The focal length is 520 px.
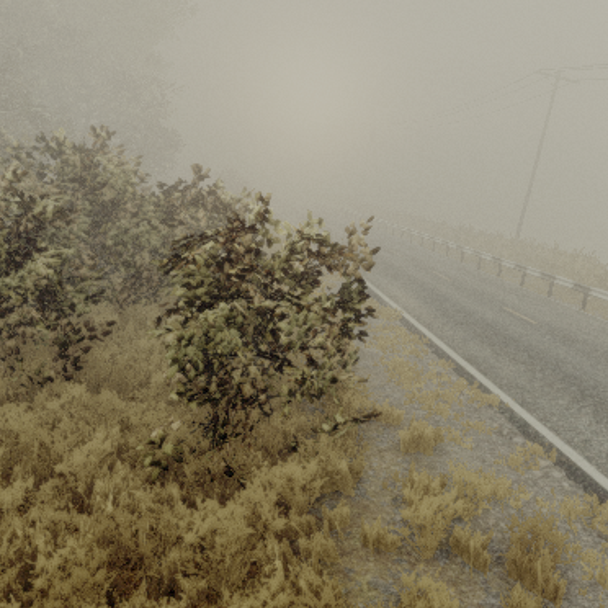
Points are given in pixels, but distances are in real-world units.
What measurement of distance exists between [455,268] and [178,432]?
19213 mm

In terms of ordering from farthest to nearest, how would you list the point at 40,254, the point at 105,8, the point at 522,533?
1. the point at 105,8
2. the point at 40,254
3. the point at 522,533

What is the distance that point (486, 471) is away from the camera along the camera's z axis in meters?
6.50

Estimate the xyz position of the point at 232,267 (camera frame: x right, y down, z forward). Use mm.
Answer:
(-784, -449, 6186)

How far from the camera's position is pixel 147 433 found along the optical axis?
6237mm

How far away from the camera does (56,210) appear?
7.63 m

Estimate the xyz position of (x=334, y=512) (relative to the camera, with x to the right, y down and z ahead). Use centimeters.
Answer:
(33, 200, 524)

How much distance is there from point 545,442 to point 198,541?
4931mm

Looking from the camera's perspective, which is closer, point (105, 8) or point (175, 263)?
point (175, 263)

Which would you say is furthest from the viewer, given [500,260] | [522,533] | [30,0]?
[30,0]

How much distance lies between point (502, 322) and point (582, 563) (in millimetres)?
9142

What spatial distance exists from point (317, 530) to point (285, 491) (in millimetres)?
488

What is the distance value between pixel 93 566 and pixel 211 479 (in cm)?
163

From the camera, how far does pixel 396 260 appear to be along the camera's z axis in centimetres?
2308

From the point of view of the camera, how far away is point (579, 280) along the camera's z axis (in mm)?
21122

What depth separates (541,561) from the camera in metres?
4.46

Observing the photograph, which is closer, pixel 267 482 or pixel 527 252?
pixel 267 482

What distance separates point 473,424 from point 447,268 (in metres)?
15.8

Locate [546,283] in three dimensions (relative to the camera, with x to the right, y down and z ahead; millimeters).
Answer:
(11470, -987, 23368)

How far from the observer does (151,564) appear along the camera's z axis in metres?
4.51

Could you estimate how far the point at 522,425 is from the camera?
25.2 ft

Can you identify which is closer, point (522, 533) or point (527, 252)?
point (522, 533)

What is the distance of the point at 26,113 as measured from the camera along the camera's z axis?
24.4 meters
